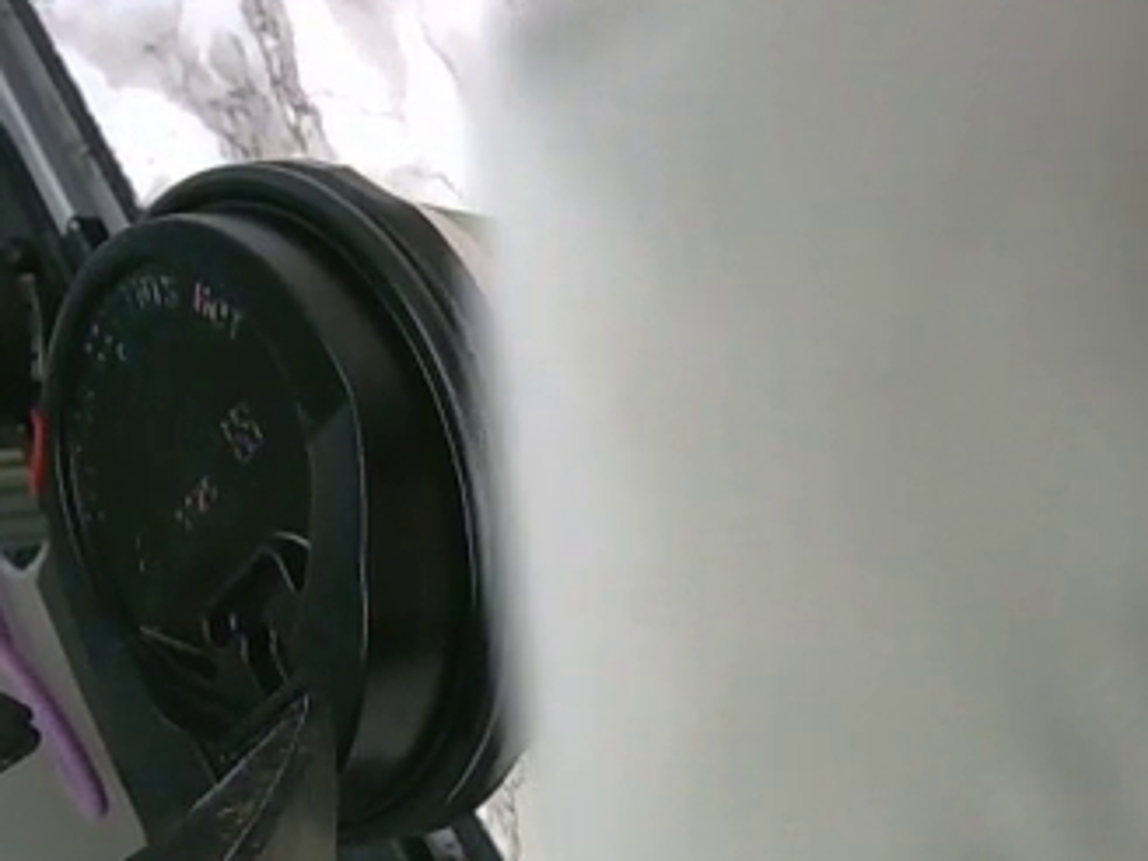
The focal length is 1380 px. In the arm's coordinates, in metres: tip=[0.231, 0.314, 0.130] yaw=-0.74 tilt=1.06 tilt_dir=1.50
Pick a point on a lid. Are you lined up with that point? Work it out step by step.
Lid: pixel (278, 477)
Going straight down, the gripper lands at: (509, 740)
Error right in the image ≈ -0.026 m
Error up in the image ≈ 0.028 m
Image right, in the arm's axes = (cos(yaw), sin(yaw)) = (cos(-0.74), sin(-0.74)) = (0.738, -0.674)
Image up, in the arm's axes = (-sin(yaw), cos(yaw)) = (0.674, 0.738)
Move = error right × image right + error up × image up = -0.026 × (0.738, -0.674) + 0.028 × (0.674, 0.738) = (0.000, 0.038) m
New position = tip + move = (0.231, 0.314) + (0.000, 0.038) = (0.231, 0.352) m
Length of the move = √(0.000² + 0.038²) = 0.038 m
Lined up (within 0.02 m)? 0.038 ≥ 0.02, so no
